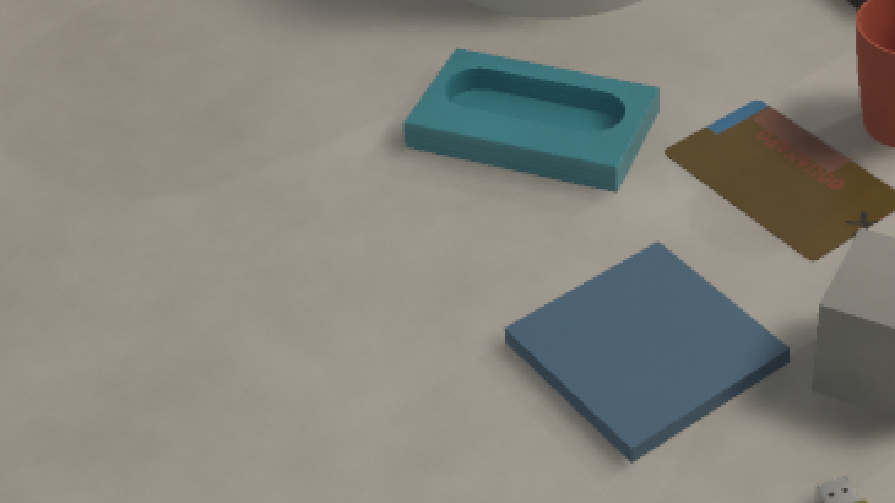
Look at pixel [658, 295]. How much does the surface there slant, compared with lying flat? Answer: 0°
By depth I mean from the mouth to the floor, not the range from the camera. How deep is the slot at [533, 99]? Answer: 1.1 cm
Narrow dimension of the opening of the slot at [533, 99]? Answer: 2.7 cm
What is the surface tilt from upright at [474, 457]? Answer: 90°
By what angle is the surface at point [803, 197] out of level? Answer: 0°
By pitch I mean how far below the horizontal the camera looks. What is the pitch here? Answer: 43°
